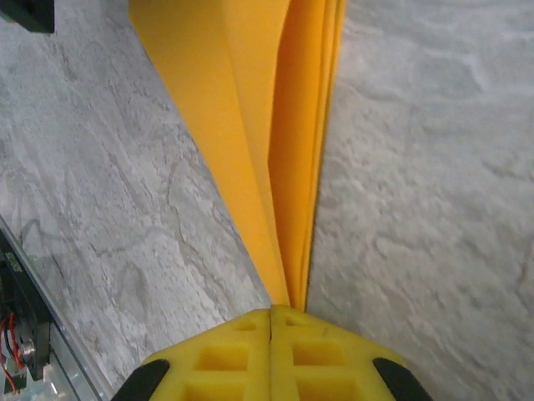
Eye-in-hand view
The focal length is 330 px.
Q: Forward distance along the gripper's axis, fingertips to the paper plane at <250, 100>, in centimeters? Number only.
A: 2.2
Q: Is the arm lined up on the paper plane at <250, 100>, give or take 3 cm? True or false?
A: False
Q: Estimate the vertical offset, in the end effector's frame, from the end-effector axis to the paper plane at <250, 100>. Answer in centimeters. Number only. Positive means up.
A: 5.9
